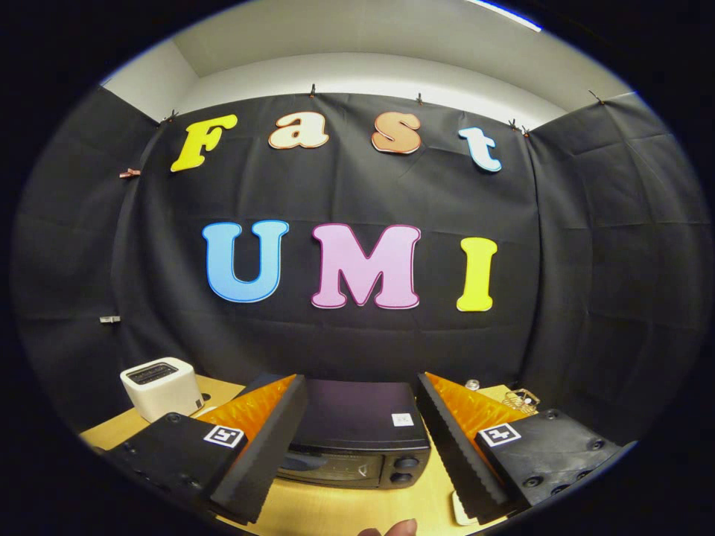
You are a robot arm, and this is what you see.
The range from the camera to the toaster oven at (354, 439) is 0.245 m.
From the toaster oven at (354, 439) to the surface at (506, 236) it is 0.947 m.
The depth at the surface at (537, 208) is 0.883 m.
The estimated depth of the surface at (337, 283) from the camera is 0.792 m.
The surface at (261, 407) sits 0.092 m from the camera.
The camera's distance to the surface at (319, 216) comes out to 0.805 m.
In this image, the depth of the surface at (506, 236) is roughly 0.847 m.
